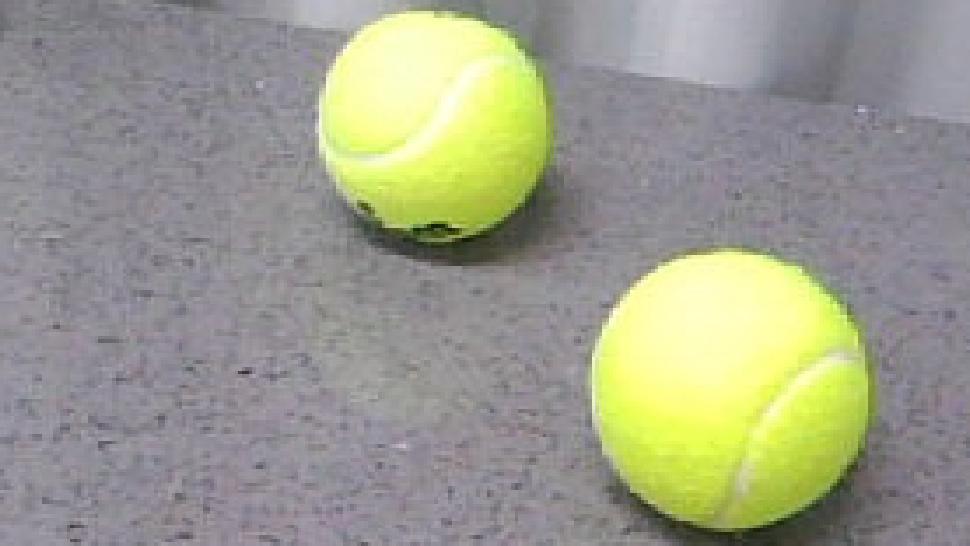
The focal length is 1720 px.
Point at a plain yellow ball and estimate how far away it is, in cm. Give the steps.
Position in the image: (726, 362)
Edges: (731, 250), (731, 530)
Size in pixels = 530 - 250 = 280 px
Real size ~ 6.6 cm
Distance from the camera = focal length * real size / size in pixels = 1720 * 6.6 / 280 = 40.5 cm
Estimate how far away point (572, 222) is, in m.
0.54
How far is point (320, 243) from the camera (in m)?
0.51
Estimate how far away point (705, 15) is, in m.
0.62
